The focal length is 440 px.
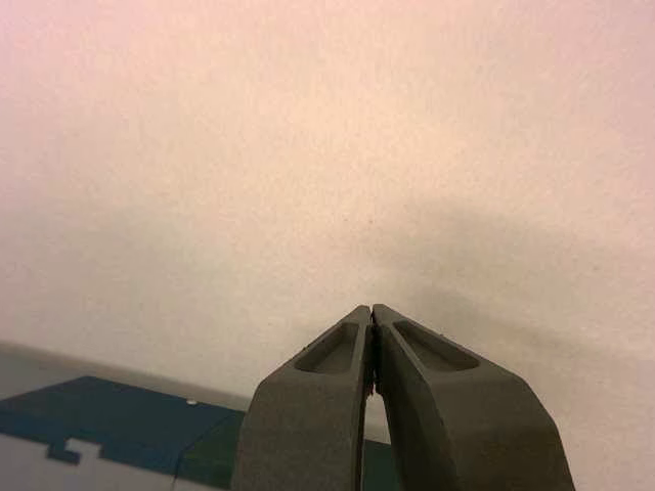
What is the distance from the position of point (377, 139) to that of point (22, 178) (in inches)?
7.01

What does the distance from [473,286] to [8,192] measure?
0.230 metres

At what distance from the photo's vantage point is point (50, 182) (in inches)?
8.70

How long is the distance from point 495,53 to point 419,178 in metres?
0.069

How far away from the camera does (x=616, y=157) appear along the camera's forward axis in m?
0.183

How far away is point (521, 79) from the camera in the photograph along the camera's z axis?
0.634 feet

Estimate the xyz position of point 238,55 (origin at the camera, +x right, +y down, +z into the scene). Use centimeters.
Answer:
(-4.3, -9.3, 21.4)

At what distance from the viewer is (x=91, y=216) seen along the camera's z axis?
0.708 feet

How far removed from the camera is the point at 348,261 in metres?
0.195

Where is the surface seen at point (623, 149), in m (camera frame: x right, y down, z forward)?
(0.129, -0.042, 0.183)

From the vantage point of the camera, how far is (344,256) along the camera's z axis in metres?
0.195

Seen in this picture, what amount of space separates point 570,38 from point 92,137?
233mm

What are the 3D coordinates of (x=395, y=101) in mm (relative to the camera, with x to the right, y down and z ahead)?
(32, -67, 200)

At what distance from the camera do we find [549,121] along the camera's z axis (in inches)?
7.45

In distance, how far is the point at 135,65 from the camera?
0.221 meters

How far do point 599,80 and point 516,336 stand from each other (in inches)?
4.76

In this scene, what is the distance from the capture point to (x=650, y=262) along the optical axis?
0.573 feet

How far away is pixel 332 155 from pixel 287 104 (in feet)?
0.111
